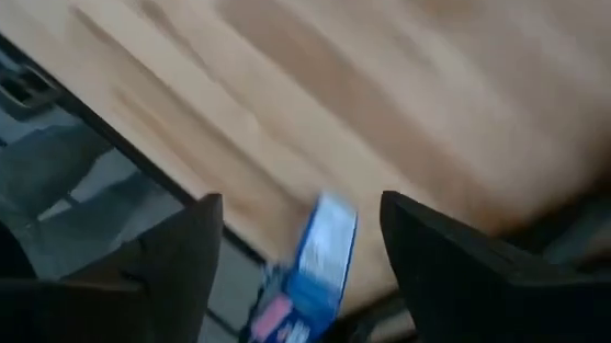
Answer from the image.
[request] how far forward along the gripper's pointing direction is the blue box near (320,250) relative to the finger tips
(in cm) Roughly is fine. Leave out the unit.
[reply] 14
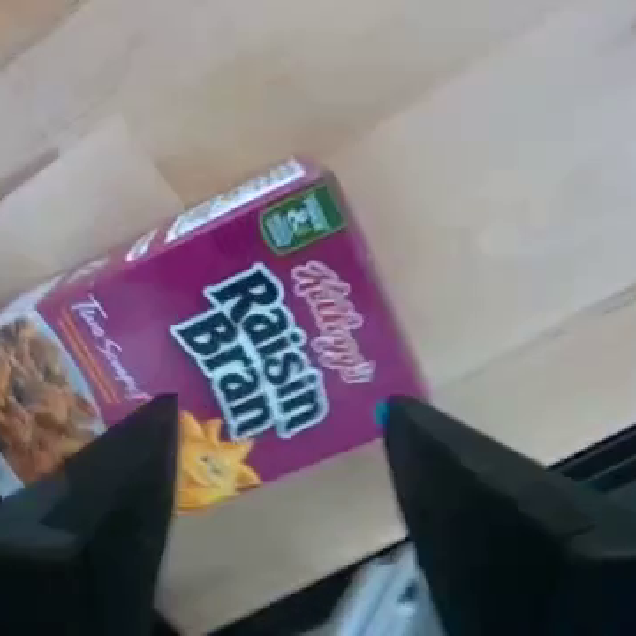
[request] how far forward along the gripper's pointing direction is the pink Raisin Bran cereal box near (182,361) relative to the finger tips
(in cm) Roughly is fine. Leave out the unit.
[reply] 4
